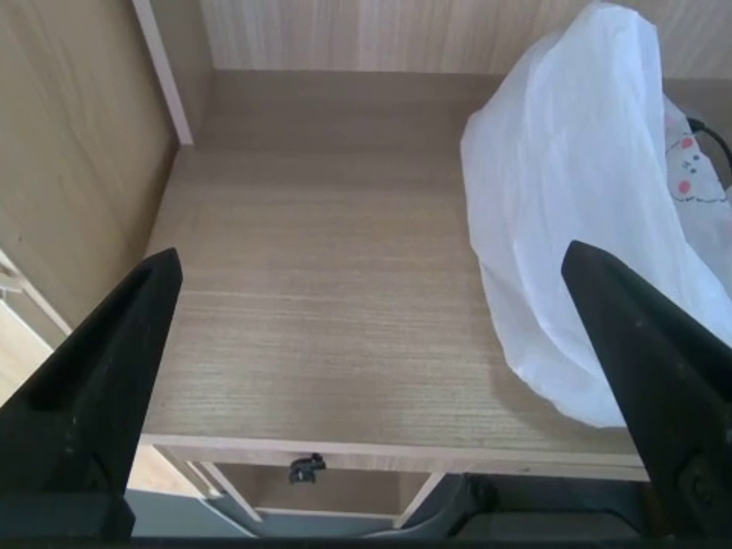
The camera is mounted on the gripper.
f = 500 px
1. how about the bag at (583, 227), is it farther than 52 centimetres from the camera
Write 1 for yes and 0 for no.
0
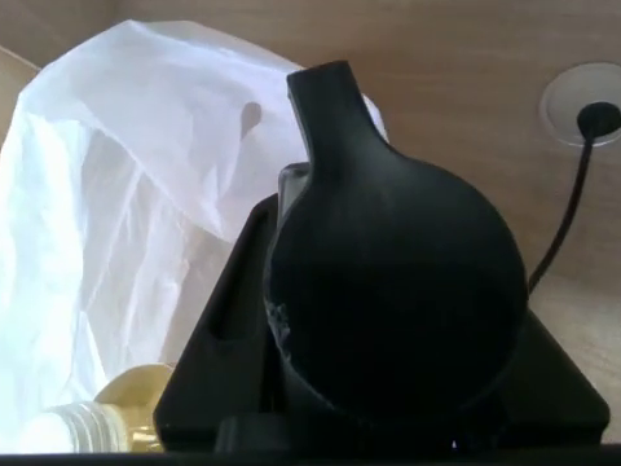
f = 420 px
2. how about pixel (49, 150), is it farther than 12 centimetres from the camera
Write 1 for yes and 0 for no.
1
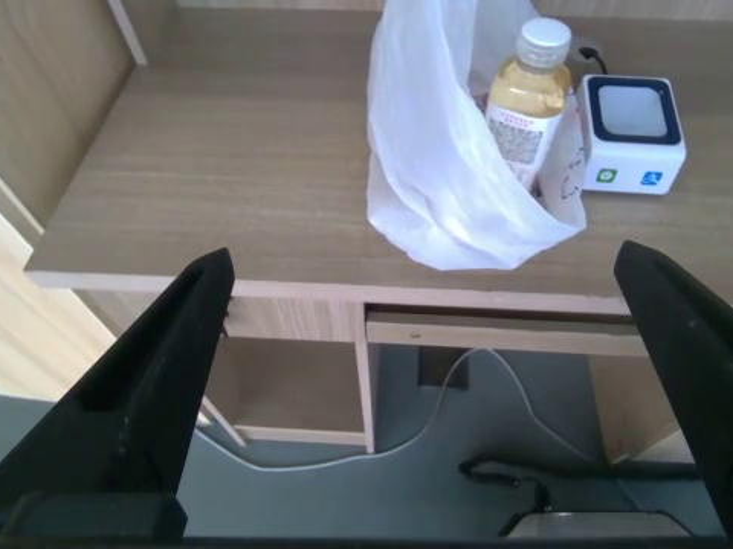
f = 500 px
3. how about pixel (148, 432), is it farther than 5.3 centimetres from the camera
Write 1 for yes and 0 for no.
1
